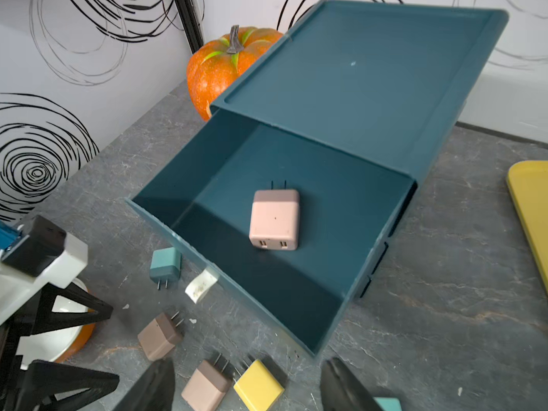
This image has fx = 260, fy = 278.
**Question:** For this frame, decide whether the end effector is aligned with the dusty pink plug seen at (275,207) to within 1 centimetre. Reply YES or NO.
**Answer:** NO

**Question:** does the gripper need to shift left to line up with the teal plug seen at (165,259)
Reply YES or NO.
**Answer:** YES

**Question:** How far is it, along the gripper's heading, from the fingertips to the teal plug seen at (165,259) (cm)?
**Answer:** 27.7 centimetres

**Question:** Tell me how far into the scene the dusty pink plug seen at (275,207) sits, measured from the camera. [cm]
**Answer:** 22.3 centimetres

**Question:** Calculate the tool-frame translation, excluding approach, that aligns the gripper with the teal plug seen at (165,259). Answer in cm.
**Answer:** 12.9 centimetres to the left, then 14.0 centimetres down

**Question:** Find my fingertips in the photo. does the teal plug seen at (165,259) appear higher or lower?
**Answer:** higher

